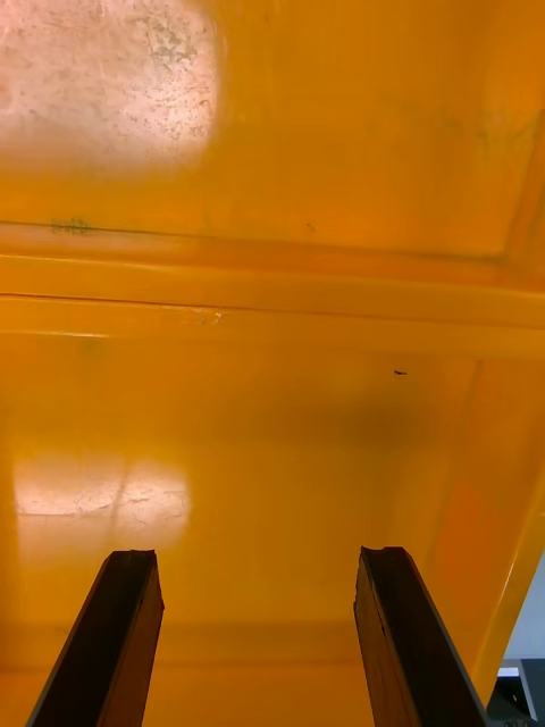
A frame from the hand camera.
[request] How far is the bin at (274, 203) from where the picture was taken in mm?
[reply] 222
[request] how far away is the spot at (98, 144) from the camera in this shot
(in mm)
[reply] 208
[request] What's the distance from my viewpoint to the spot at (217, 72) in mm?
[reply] 201
